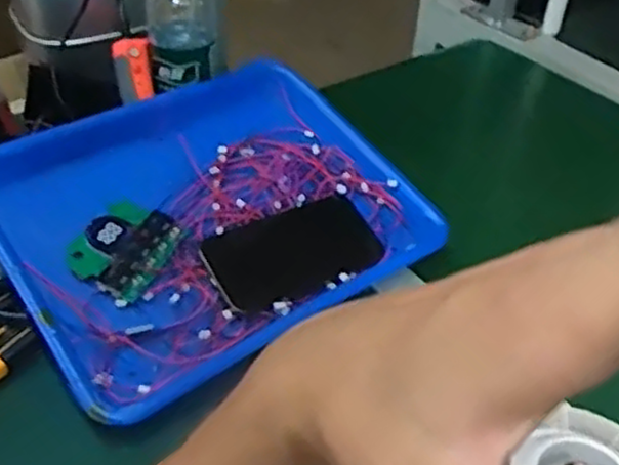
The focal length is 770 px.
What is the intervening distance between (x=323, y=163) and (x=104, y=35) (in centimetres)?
25.1

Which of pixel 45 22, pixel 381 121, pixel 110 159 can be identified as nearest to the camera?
pixel 110 159

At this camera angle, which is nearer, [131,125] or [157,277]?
[157,277]

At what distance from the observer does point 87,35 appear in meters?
0.724

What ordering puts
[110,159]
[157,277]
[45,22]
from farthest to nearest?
[45,22] → [110,159] → [157,277]

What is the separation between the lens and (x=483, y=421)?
17.1 cm

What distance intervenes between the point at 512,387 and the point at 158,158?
0.539 metres

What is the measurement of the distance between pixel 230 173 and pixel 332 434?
1.571 ft

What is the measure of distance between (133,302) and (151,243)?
54 millimetres

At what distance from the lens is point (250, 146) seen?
687mm

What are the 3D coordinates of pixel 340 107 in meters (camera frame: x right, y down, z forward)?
(0.038, -0.157, 0.965)

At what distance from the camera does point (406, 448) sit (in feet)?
0.580

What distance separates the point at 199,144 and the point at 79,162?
4.31 inches

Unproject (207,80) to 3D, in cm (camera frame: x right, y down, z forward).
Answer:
(-9.3, -13.8, 69.1)

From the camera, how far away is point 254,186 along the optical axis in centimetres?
65.5

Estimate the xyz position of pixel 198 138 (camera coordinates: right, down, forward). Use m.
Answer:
(-0.100, -0.084, 0.681)

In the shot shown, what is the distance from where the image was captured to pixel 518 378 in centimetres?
16.6

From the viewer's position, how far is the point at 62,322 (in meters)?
0.523

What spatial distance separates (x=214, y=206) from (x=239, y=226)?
0.028 meters

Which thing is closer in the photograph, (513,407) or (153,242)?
(513,407)

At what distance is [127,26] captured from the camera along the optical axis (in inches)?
27.82

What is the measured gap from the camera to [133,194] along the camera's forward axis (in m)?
0.670

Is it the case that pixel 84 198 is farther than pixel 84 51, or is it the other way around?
pixel 84 51
